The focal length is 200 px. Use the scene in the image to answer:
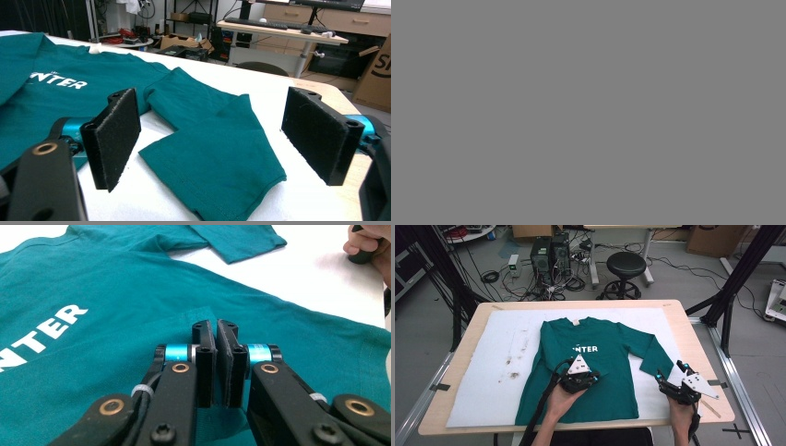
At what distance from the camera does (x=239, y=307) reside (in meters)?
0.20

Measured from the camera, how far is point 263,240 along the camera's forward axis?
0.930 ft

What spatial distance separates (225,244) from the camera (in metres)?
0.28

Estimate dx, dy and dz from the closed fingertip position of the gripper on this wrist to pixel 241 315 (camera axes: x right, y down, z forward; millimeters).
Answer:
(36, -27, 82)

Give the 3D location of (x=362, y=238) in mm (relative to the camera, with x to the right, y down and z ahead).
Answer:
(192, -112, 228)

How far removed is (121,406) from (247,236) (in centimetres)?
30.0

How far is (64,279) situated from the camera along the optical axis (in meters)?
0.22

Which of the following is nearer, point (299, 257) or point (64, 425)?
point (64, 425)

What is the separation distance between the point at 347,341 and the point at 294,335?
46 mm

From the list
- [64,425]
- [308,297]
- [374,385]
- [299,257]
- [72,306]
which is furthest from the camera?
[299,257]

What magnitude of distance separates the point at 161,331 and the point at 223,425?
95 millimetres

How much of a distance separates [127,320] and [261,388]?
0.15 m

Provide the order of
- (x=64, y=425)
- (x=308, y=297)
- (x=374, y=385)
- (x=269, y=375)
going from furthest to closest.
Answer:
(x=308, y=297) > (x=374, y=385) > (x=64, y=425) > (x=269, y=375)

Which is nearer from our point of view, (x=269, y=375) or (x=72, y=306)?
(x=269, y=375)

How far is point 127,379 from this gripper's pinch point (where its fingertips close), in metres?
0.08

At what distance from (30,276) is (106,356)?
0.15 metres

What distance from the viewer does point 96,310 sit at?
0.640 ft

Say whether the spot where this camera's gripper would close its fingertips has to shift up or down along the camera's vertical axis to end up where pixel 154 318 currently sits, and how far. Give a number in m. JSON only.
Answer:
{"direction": "up", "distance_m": 0.024}

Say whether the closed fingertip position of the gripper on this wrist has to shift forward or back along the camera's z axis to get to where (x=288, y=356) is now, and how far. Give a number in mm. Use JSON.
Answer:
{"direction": "forward", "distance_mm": 55}

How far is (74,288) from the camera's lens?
21.3cm

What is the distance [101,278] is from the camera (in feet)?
0.73

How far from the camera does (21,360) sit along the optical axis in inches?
6.25

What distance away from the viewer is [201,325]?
12.9 centimetres

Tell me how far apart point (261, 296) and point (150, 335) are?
0.396ft

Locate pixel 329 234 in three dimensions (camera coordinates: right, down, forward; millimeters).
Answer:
(200, -151, 296)

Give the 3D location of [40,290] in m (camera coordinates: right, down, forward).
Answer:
(-0.162, -0.048, 0.207)

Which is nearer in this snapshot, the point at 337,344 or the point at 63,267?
the point at 337,344
